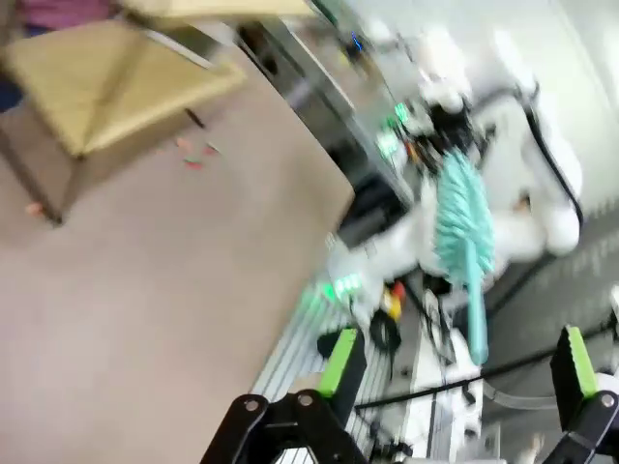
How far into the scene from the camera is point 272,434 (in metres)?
0.086

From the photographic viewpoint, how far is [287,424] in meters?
0.086
